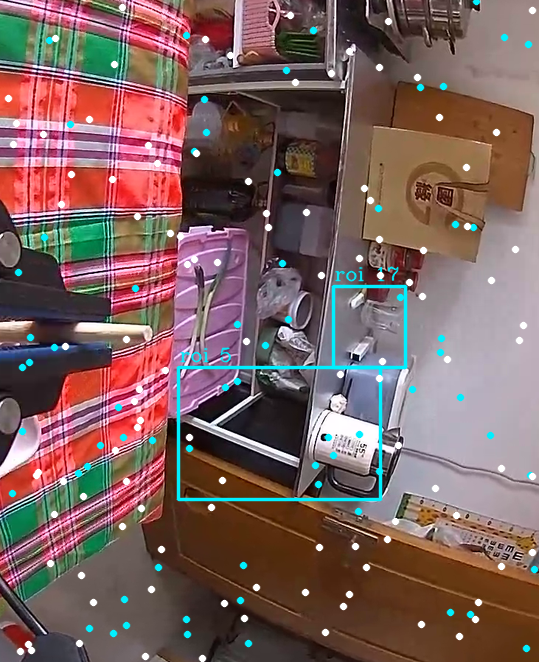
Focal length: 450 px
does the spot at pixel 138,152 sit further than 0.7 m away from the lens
no
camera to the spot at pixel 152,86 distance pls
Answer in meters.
Roughly 0.43 m.
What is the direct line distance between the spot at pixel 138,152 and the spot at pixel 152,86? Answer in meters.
Close to 0.08 m.
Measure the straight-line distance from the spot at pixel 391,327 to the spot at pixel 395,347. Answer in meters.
Straight line: 0.15 m.
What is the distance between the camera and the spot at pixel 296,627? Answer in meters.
Approximately 1.59 m.
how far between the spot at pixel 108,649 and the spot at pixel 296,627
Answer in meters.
Best guess: 1.10 m.
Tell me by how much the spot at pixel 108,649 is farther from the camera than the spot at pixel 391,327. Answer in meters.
Roughly 0.49 m.
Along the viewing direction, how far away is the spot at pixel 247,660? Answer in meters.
It's 3.20 m away.
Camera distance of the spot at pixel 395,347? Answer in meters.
1.50 m from the camera.
